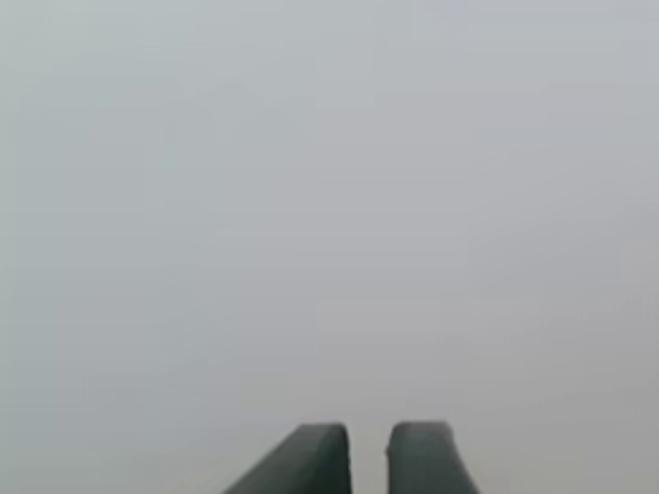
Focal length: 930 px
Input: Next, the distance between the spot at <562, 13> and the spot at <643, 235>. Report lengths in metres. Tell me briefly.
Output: Roughly 0.136 m.
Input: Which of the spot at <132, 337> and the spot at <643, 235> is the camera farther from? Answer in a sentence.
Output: The farther one is the spot at <132, 337>.
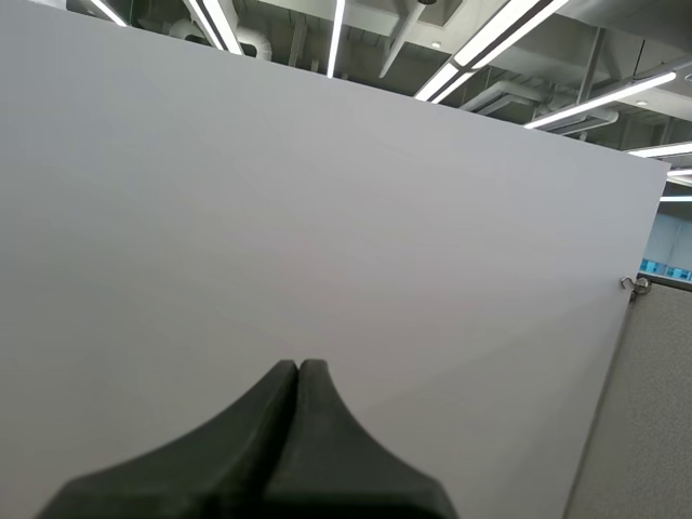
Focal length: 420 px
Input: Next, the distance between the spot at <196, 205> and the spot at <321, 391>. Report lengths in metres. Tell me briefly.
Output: Roughly 0.414 m.
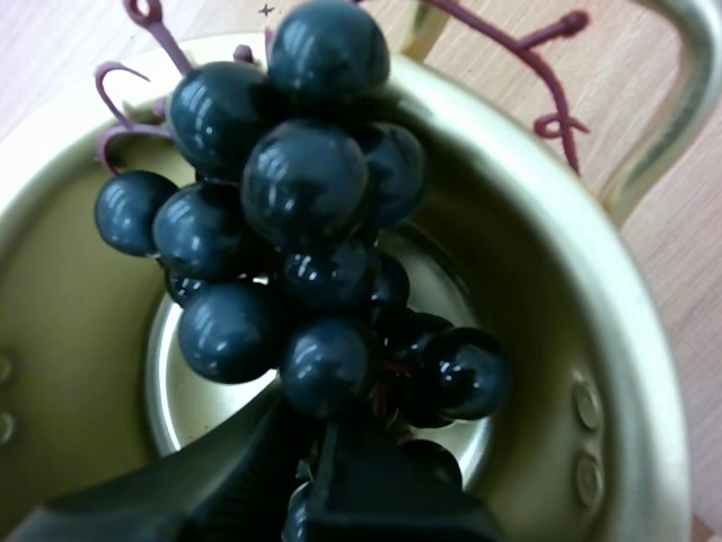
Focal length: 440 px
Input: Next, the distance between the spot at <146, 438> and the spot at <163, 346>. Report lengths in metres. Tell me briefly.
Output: Roughly 0.033 m.
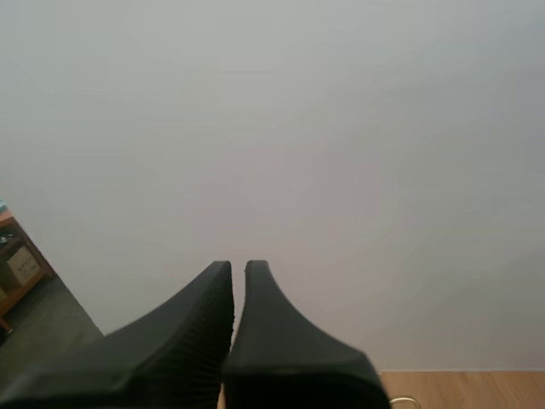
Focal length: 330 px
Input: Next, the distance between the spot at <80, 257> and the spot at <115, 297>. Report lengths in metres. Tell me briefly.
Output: Roughly 0.097 m.
